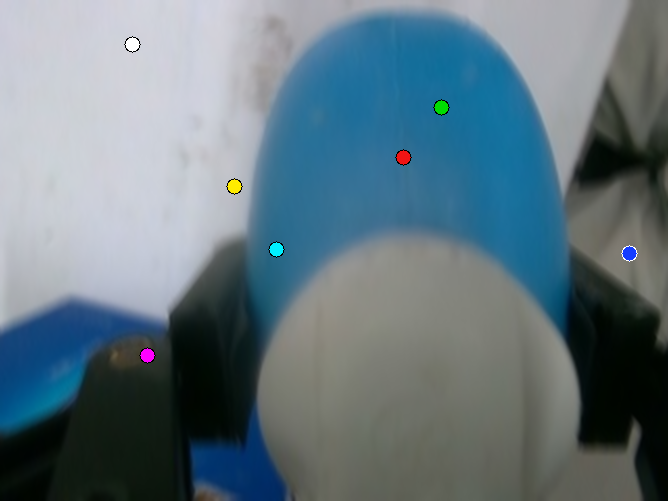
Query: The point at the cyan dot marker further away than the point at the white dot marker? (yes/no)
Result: No.
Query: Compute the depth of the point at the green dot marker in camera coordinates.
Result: Approximately 0.077 metres.
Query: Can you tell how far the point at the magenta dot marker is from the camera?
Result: Approximately 0.072 metres.
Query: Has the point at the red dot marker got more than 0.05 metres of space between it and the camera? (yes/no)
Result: Yes.
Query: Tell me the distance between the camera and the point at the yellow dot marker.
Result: Approximately 0.369 metres.
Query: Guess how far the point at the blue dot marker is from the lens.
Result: Approximately 0.450 metres.
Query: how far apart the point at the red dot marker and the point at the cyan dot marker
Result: Approximately 0.027 metres.
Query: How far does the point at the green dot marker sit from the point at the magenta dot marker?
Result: Approximately 0.063 metres.
